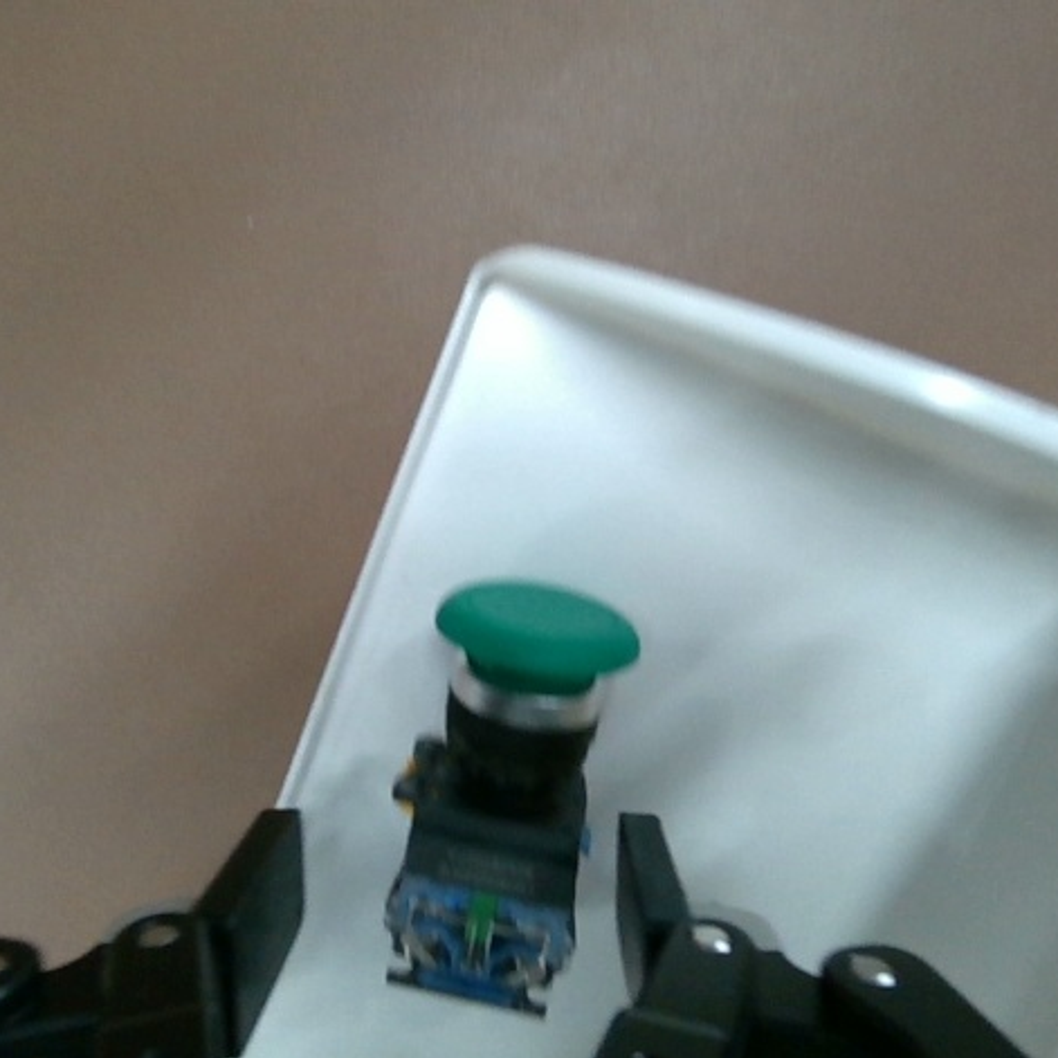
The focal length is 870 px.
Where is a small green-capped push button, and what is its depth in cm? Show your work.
Location: (533, 639)
Endpoints: (435, 619), (634, 659)
Size in pixels = √((634 − 435)² + (659 − 619)²) = 203 px
True size ≈ 4.1 cm
Depth = focal length × true size ÷ size in pixels = 870 × 4.1 ÷ 203 = 17.6 cm
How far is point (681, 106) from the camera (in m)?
0.23
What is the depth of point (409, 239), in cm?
24.6
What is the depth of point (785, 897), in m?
0.23
